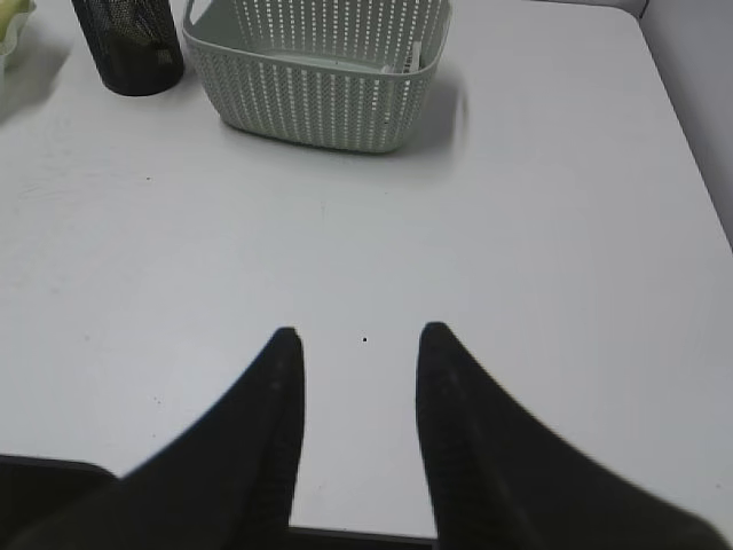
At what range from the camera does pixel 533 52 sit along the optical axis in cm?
57.7

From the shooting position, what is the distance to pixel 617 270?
41.2 cm

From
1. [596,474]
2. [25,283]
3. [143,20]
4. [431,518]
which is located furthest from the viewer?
[143,20]

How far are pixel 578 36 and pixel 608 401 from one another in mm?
412

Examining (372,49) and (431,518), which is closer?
(431,518)

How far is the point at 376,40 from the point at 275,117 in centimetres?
14.8

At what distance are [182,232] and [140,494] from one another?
0.373 metres

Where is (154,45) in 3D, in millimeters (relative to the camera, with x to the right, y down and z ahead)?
(-185, -179, 488)

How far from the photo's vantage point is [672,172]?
1.565ft

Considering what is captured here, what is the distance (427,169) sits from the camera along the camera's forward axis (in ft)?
1.538

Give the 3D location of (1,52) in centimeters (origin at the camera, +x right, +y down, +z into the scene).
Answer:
(-30.7, -16.8, 47.2)

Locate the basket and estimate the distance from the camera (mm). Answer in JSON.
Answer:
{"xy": [321, 75], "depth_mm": 405}

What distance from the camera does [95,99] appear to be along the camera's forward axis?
0.505 metres

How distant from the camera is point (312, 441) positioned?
12.90 inches

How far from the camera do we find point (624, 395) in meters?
0.353

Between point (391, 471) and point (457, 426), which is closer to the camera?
point (457, 426)

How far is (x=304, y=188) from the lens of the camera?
45.0 cm

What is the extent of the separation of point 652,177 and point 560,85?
0.132 metres
